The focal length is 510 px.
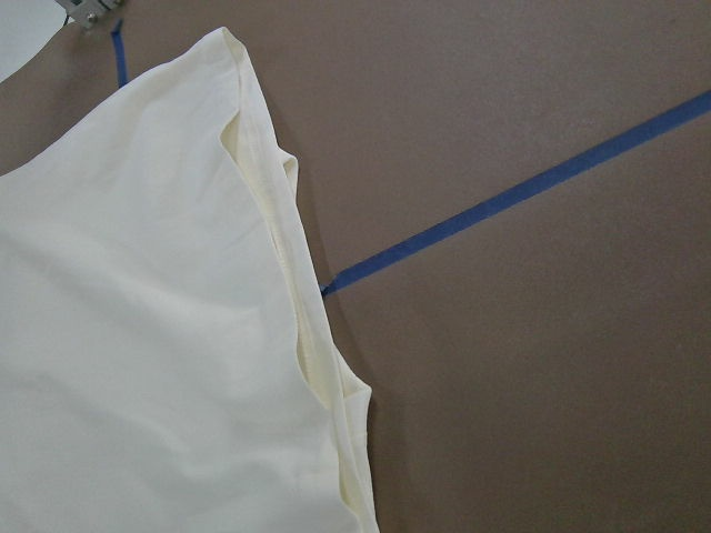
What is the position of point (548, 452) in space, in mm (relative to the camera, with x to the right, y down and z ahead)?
(86, 84, 231)

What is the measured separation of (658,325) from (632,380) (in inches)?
1.07

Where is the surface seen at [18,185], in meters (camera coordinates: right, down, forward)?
(-0.313, -0.073, 0.474)

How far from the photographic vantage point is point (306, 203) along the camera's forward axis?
0.33 m

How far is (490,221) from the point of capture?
0.911 ft

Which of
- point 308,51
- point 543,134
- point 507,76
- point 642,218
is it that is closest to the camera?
point 642,218

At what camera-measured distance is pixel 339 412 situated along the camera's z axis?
0.27 meters

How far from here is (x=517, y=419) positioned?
0.789 feet

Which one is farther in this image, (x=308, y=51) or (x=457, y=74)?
(x=308, y=51)

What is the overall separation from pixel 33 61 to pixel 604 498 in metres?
0.64

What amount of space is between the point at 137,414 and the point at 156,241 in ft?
0.41

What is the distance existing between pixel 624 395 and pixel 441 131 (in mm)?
175

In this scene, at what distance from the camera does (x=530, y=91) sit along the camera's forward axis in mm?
295

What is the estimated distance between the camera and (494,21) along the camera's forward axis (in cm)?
32.1

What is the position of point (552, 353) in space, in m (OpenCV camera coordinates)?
(0.093, 0.042, 0.243)

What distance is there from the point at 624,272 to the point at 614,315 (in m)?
0.02

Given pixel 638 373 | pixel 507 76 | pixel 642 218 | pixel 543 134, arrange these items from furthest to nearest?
pixel 507 76, pixel 543 134, pixel 642 218, pixel 638 373

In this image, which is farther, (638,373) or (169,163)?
(169,163)

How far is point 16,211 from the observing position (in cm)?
46.3

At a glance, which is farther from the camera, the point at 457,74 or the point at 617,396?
the point at 457,74

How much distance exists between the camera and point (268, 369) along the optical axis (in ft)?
0.96

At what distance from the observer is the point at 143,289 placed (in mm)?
356

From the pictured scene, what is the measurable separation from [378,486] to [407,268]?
11.5 centimetres
